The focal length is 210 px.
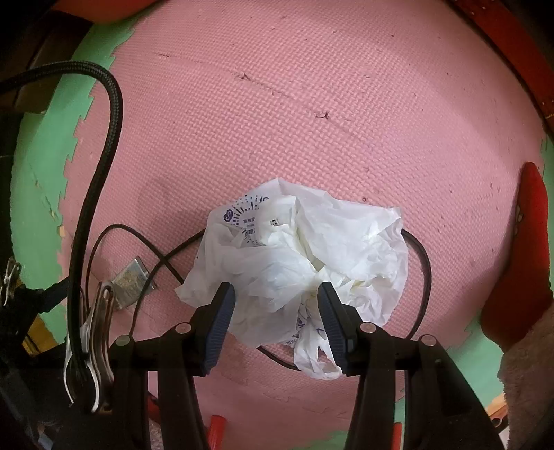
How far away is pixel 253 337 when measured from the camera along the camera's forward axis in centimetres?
13.1

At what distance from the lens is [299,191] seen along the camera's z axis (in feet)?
0.46

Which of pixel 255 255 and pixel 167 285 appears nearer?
pixel 255 255

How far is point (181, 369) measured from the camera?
0.05m

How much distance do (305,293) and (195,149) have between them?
13.6 cm

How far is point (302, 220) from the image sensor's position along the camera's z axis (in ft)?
0.42

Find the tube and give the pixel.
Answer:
(217, 431)

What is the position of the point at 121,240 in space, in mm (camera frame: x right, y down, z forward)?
(-160, 11, 174)

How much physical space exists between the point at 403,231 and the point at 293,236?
0.326ft

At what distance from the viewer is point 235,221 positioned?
5.62 inches

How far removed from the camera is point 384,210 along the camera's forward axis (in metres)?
0.14

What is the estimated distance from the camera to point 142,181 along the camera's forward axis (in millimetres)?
162

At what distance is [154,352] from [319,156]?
157 millimetres

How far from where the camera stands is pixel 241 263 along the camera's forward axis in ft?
0.41

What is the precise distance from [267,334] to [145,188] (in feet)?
0.52

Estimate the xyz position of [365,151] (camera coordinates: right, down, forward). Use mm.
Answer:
(68, -61, 146)

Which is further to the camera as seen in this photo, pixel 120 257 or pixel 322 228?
pixel 120 257

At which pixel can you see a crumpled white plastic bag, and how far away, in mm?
[305,263], 123 mm

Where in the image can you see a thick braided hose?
[104, 156]
